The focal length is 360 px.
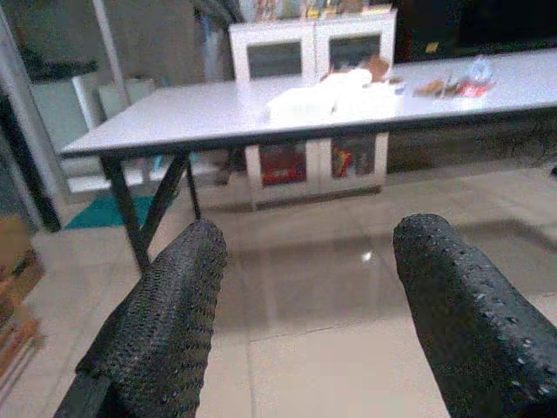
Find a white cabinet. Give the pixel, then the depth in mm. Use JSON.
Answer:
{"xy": [313, 52], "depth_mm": 1492}

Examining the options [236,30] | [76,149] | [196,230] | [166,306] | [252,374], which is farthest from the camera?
[236,30]

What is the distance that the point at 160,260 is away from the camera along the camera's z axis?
78 mm

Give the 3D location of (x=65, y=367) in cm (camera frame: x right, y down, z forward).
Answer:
(-63.2, 46.7, 103.6)

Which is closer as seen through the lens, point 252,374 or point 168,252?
point 168,252

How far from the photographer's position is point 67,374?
3.323 feet

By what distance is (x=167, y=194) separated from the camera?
85.6 centimetres

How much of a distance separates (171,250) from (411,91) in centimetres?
82.2

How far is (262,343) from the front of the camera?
1.070m

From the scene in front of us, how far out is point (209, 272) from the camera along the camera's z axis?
3.32 inches

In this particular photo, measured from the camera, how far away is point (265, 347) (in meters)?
1.056

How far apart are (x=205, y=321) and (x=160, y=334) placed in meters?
0.017

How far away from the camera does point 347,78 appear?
77.7 centimetres

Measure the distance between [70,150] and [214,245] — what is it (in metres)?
0.653

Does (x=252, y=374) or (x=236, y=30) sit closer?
(x=252, y=374)

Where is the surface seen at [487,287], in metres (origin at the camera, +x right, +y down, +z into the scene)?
(0.039, 0.015, 0.066)

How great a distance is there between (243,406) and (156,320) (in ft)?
3.186

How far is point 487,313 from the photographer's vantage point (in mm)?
62
